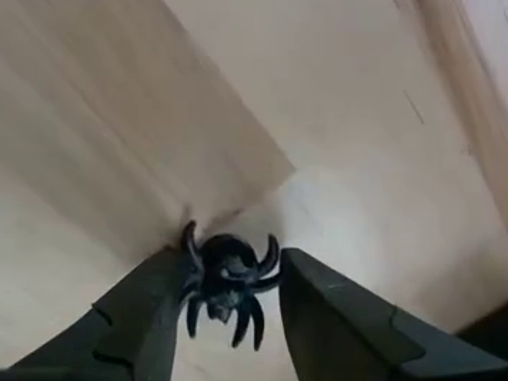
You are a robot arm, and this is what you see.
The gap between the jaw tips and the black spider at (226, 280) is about 4 millimeters.
